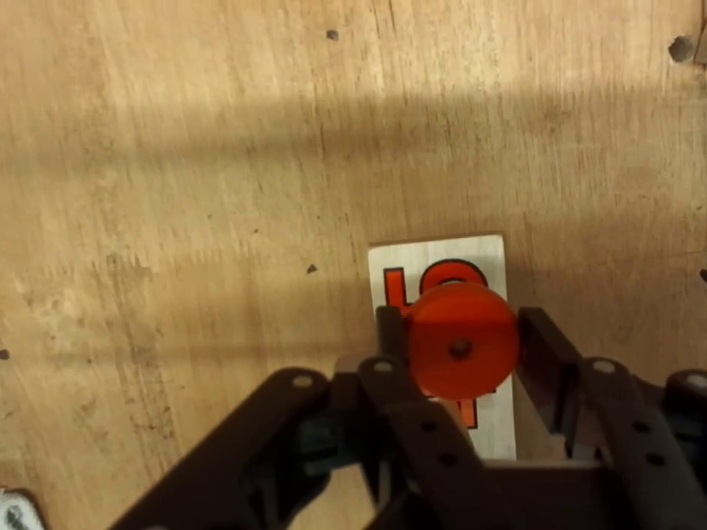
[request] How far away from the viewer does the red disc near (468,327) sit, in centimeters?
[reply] around 15.8 cm
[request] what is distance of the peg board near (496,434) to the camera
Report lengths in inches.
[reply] around 9.1 in
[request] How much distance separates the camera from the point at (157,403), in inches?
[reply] around 9.5 in
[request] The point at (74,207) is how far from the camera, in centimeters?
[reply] around 22.7 cm
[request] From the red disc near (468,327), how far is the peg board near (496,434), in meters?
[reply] around 0.095 m
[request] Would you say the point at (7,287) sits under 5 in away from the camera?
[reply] no
